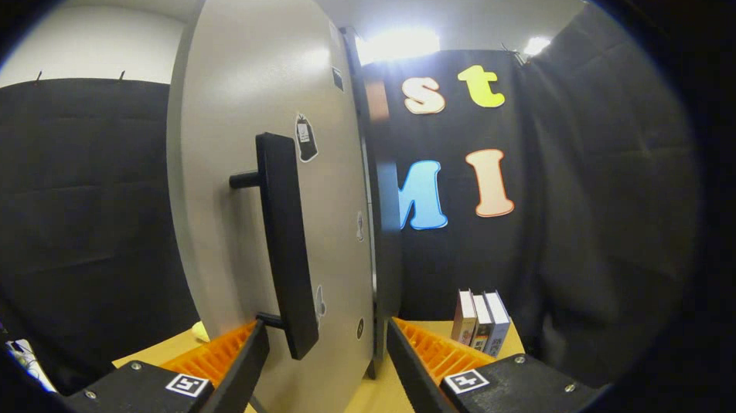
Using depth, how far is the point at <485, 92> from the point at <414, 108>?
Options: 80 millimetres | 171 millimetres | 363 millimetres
363 millimetres
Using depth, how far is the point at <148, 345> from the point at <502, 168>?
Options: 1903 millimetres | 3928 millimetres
1903 millimetres
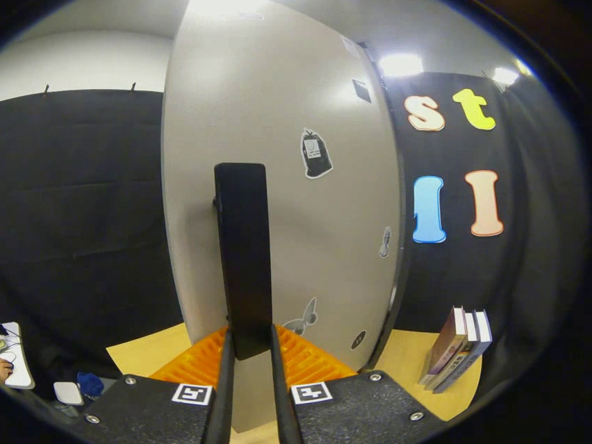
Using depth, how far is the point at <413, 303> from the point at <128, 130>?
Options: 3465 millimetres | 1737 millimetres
1737 millimetres
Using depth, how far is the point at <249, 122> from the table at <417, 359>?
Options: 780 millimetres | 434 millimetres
780 millimetres
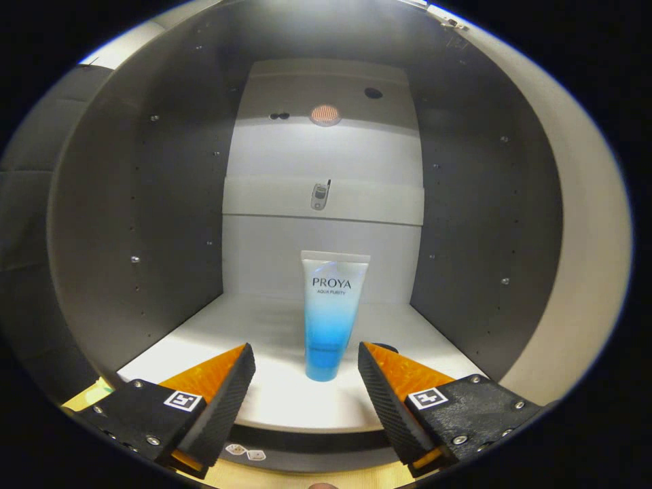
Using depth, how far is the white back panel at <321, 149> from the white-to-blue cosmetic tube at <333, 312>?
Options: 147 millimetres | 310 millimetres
310 millimetres
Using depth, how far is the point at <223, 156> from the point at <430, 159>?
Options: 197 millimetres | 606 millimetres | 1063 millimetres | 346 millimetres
346 millimetres
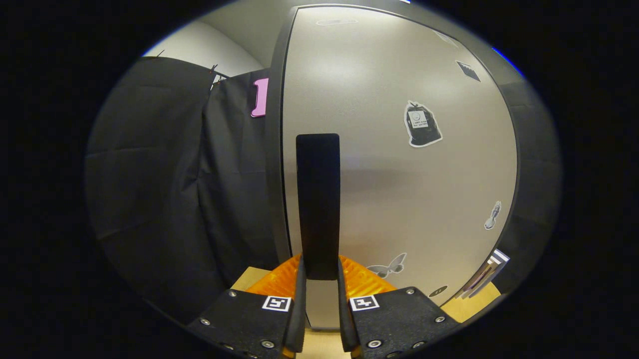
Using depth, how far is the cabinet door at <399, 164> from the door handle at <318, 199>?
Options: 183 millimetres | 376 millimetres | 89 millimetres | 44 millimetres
89 millimetres
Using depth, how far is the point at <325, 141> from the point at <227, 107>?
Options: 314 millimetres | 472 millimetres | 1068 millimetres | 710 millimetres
1068 millimetres
